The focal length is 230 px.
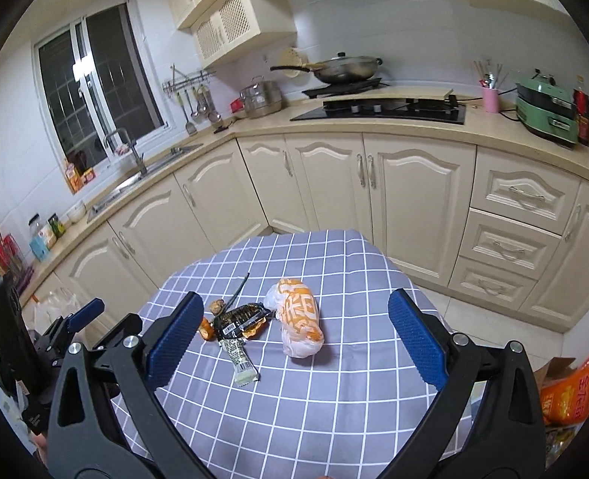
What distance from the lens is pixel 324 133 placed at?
0.838m

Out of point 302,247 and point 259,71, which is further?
point 259,71

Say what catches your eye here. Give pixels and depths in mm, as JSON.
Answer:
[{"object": "wrappers", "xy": [240, 322], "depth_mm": 313}, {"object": "bag", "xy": [300, 318], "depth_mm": 250}, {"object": "table", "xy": [332, 408], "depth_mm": 201}]

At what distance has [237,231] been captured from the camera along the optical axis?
1.459 meters

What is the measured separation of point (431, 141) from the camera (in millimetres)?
576

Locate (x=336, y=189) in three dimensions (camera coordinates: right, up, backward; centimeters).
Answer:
(18.5, 22.2, -100.0)

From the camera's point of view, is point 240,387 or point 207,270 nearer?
point 240,387

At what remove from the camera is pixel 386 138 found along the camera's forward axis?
0.680 meters

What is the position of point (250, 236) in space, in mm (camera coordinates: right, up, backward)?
(-301, 20, -1557)

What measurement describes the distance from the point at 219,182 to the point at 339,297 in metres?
1.146

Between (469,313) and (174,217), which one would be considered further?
(174,217)

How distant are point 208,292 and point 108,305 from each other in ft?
3.427

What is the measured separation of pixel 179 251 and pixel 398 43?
1640 mm

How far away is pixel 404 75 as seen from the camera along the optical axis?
88.0 centimetres

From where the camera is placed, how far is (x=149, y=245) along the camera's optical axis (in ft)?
3.441

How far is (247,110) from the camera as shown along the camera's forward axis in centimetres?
140.6

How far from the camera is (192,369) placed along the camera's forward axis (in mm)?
275

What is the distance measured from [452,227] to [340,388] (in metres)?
0.747
